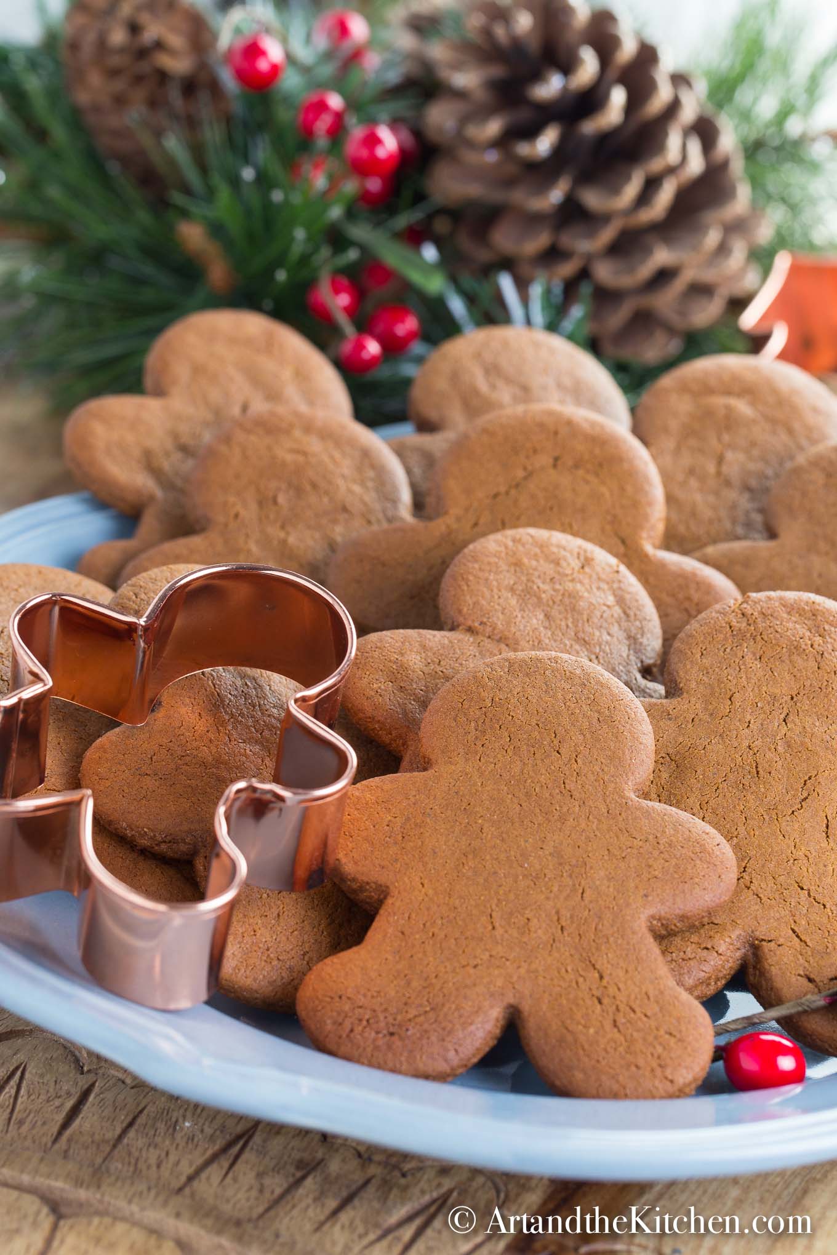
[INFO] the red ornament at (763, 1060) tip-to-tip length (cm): 1.4
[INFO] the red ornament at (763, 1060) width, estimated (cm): 1.0
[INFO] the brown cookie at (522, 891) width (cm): 6.9
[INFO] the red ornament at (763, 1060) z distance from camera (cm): 33.0
